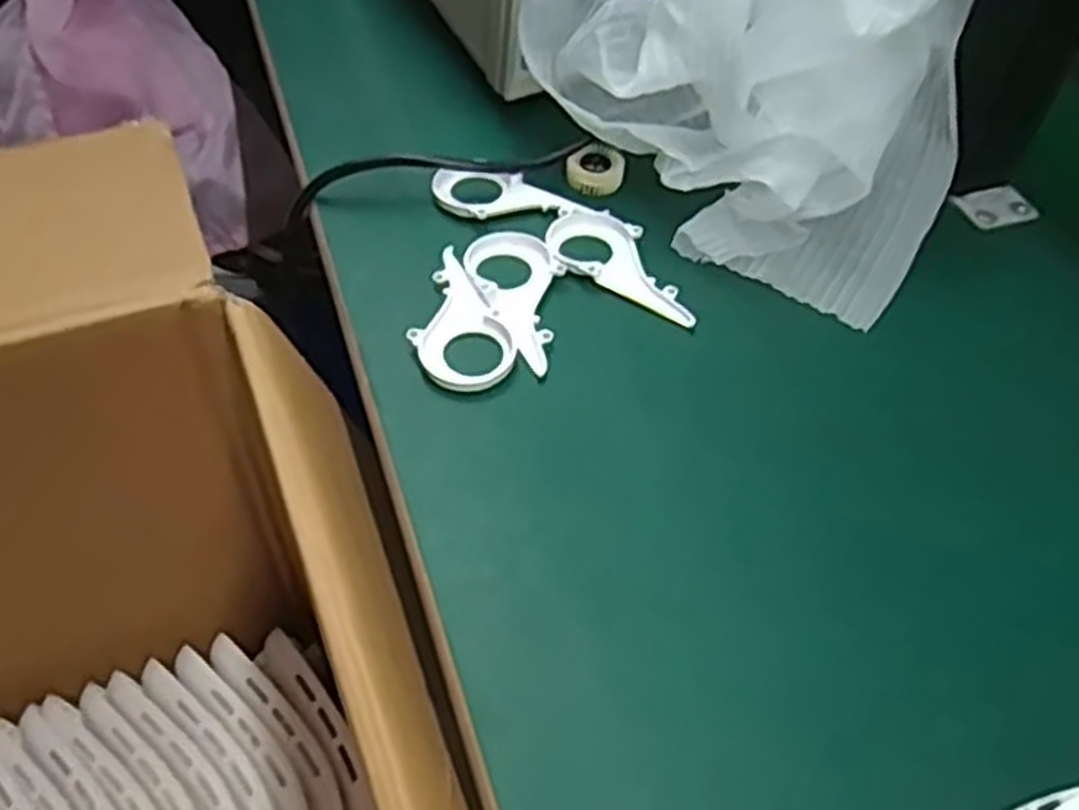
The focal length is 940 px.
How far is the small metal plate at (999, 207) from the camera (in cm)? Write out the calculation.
Endpoints: (948, 199), (1038, 216)
Physical size: about 5.2 cm
Size in pixels = sqrt((1038 - 948)^2 + (216 - 199)^2) = 92 px
Distance = focal length * physical size / size in pixels = 940 * 5.2 / 92 = 53.1 cm
